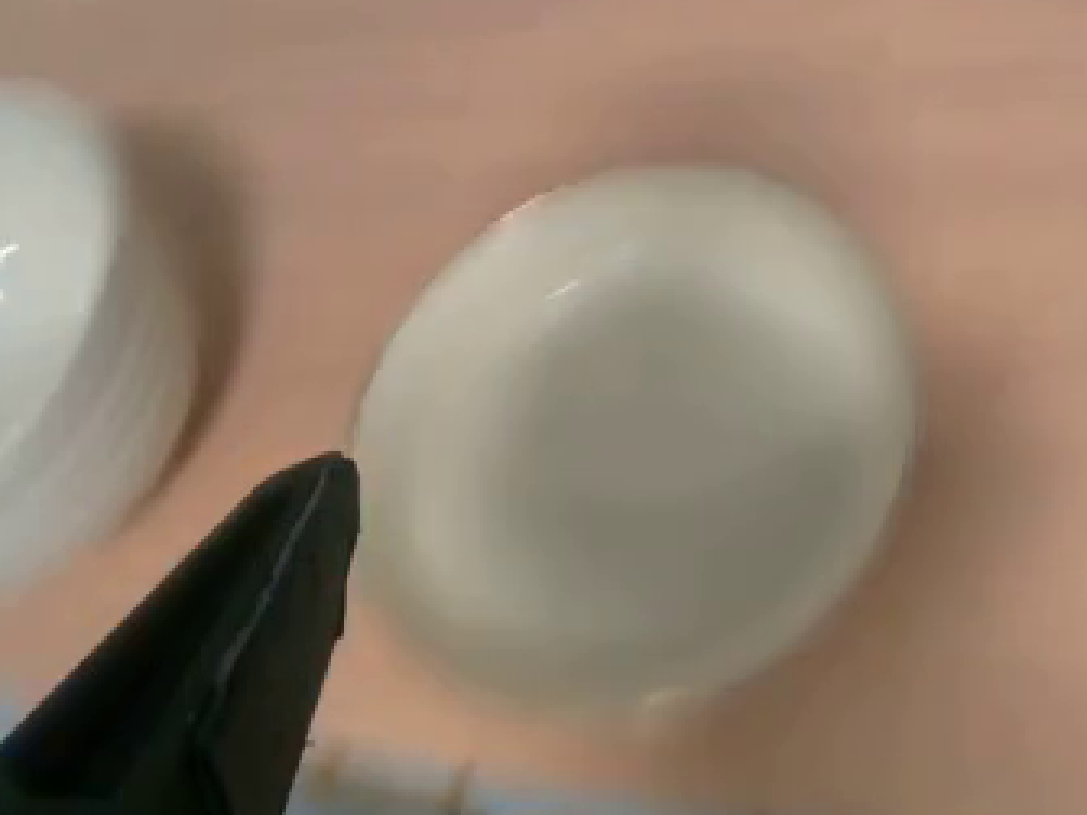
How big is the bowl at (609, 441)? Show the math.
Actual size ≈ 14.3 cm
Edges: (355, 441), (910, 441)
Size in the image = 910 − 355 = 555 px
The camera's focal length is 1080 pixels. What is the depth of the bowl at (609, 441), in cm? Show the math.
Distance from the camera = focal length × actual size / size in the image = 1080 × 14.3 / 555 = 27.8 cm
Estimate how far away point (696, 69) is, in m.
0.320
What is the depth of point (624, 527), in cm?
26.2
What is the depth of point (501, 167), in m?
0.323
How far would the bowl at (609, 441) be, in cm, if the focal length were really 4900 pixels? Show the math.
Distance from the camera = focal length × actual size / size in the image = 4900 × 14.3 / 555 = 126.3 cm
